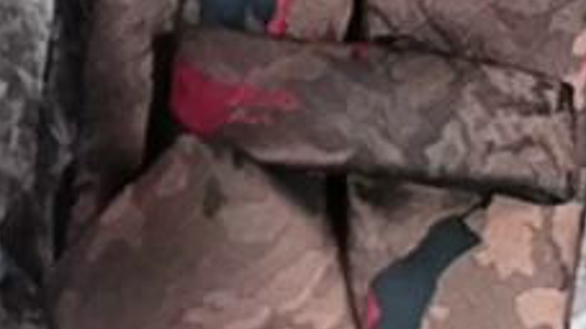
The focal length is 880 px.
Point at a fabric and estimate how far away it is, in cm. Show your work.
Location: (322, 188)
Edge pixels: (73, 156), (583, 190)
Apparent size = √((583 − 73)² + (190 − 156)²) = 511 px
Physical size ≈ 5.8 cm
Depth = focal length × physical size ÷ apparent size = 880 × 5.8 ÷ 511 = 10.0 cm
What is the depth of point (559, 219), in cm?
10.6
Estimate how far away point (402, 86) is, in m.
0.089
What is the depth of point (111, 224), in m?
0.086
